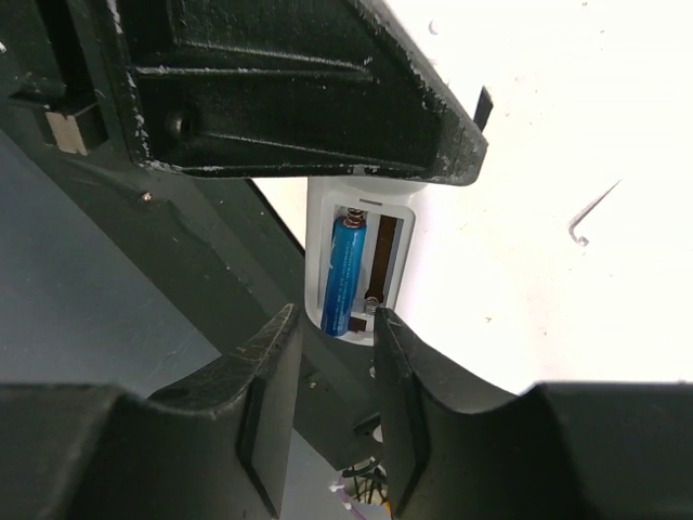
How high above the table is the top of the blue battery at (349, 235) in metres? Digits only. 0.213
